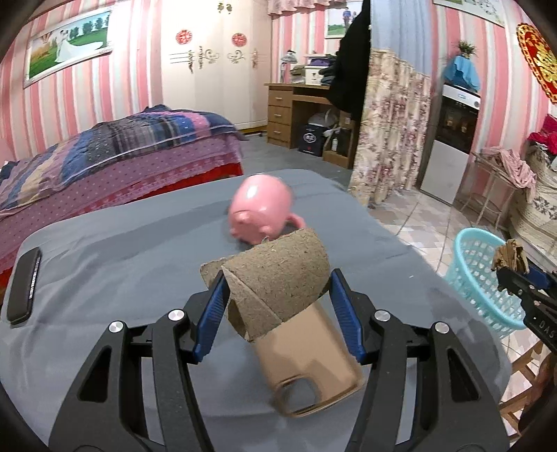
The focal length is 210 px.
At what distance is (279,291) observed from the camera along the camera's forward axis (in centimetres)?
10.2

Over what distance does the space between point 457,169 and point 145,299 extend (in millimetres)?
2024

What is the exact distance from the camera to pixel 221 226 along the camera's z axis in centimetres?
30.1

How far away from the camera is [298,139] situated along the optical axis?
87.00 inches

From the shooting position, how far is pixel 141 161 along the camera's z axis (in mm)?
860

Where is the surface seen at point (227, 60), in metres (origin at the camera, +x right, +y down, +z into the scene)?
(-0.630, -2.005, 2.077)

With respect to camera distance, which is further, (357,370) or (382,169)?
(382,169)

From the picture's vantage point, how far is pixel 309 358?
15.8 centimetres

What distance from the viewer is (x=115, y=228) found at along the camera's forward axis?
270 millimetres

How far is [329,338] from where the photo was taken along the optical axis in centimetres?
17.2

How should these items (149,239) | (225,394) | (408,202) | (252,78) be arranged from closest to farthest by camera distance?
(225,394) < (149,239) < (408,202) < (252,78)

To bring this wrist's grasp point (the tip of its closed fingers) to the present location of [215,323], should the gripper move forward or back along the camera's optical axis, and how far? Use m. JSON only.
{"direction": "back", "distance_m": 0.050}

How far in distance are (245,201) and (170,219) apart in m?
0.129

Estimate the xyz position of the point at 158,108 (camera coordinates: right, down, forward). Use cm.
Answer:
(-131.8, -124.6, 186.9)

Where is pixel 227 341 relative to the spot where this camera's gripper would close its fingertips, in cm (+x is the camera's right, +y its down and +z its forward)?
(-4.6, 7.6, 4.0)

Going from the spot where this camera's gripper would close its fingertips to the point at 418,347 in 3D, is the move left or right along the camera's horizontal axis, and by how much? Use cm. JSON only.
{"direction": "right", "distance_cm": 5.1}

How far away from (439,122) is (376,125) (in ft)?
3.172

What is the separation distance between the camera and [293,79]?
2220mm

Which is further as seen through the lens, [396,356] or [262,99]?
[262,99]

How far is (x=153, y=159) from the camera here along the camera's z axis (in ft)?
2.953

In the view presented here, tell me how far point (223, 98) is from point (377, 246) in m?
2.719

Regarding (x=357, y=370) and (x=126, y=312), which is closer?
(x=357, y=370)

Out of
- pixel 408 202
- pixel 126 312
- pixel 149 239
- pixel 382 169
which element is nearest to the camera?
pixel 126 312

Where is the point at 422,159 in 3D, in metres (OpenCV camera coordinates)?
(1.290, -0.551, 1.551)

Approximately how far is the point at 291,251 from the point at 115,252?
0.874ft

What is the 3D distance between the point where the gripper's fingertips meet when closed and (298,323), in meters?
0.086

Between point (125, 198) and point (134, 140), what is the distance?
0.288 metres
